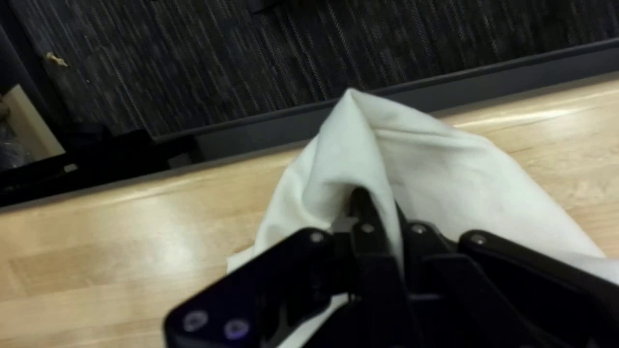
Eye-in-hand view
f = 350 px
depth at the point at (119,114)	1.236 meters
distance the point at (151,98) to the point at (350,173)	1.207 meters
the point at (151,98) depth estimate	1.202 meters
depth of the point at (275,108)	1.145 meters
